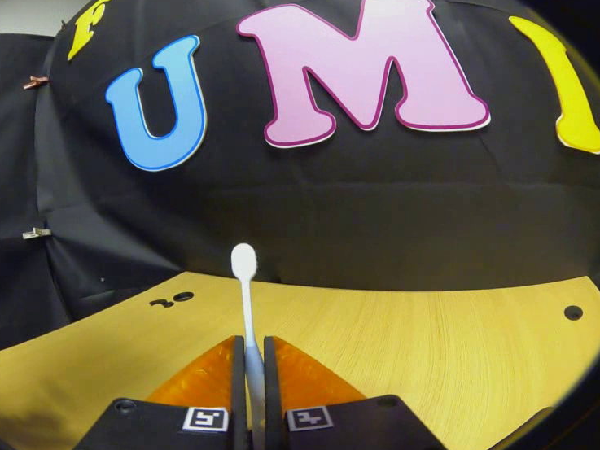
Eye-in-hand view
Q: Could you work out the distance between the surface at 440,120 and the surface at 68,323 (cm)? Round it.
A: Estimated: 126 cm.
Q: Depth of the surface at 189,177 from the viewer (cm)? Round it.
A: 51 cm from the camera.
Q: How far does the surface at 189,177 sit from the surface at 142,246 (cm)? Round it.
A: Best guess: 35 cm.
